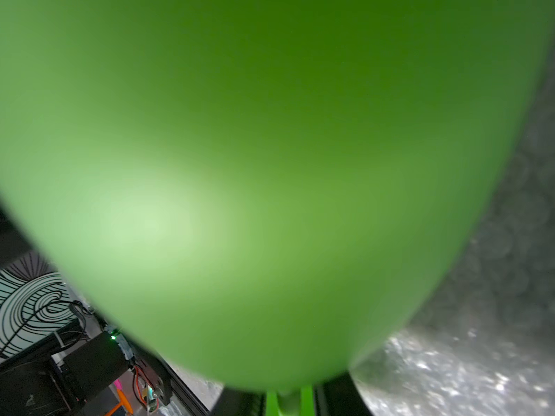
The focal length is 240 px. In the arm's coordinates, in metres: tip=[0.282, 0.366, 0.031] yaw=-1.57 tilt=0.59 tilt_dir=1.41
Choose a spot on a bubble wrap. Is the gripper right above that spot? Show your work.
Bubble wrap: at (504, 349)
Where the gripper would land: (313, 305)
Error right in the image ~ 0.066 m
Error up in the image ~ 0.016 m, after correcting for the viewing angle (in raw pixels, the point is below the landing spot)
Image right, in the arm's axes = (cos(yaw), sin(yaw)) = (cos(-1.57), sin(-1.57)) = (0.001, -1.000)
Image up, in the arm's axes = (-sin(yaw), cos(yaw)) = (1.000, 0.001)
Move = error right * image right + error up * image up = 0.066 * (0.001, -1.000) + 0.016 * (1.000, 0.001) = (0.016, -0.066) m
New position = tip + move = (0.282, 0.366) + (0.016, -0.066) = (0.298, 0.300) m
Distance to move = sqrt(0.016**2 + (-0.066)**2) = 0.068 m
Lined up (within 0.02 m)? 0.068 >= 0.02, so no
